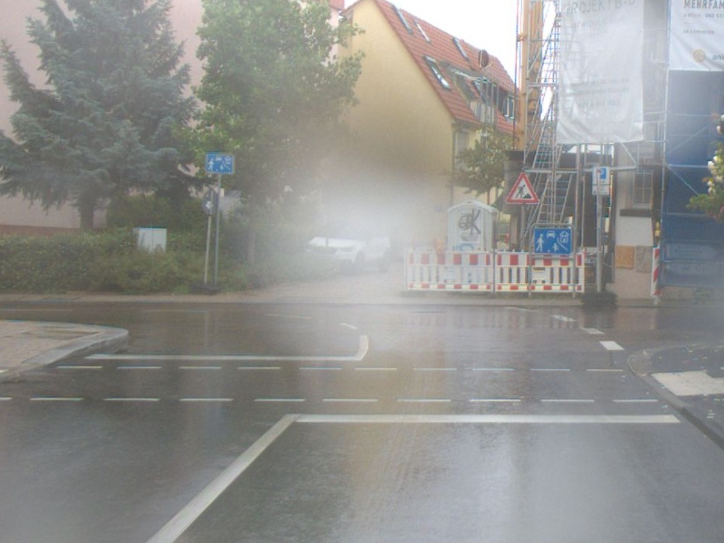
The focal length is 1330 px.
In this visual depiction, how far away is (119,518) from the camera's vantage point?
769 cm

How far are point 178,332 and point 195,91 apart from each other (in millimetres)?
7118

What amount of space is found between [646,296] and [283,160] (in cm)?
1030

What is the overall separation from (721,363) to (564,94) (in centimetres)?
1734

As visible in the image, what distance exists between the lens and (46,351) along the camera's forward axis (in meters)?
17.4

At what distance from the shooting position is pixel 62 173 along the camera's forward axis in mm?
35557

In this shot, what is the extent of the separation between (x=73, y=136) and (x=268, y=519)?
99.4ft

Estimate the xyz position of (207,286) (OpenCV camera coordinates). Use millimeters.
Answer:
(-3754, 339, 33303)

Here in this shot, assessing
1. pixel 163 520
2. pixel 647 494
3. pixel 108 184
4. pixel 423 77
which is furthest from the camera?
pixel 423 77

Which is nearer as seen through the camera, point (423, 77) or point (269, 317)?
point (269, 317)

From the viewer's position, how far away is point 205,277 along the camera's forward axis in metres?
33.6

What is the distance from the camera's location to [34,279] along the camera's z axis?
34276mm

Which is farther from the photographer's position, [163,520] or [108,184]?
[108,184]

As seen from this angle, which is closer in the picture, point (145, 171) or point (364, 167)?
point (145, 171)

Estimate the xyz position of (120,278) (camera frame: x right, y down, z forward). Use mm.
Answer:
(-5883, 158, 33613)

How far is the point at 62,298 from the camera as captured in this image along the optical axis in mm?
33227

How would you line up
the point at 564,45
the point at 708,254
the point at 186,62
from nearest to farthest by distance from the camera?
1. the point at 708,254
2. the point at 564,45
3. the point at 186,62

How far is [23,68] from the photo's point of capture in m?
42.2

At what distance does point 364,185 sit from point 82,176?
955 inches

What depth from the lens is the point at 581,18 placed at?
103 feet

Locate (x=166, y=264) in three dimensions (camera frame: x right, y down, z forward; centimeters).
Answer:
(-474, -17, 3340)

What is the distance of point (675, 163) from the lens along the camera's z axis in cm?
2870

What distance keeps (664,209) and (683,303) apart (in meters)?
2.05
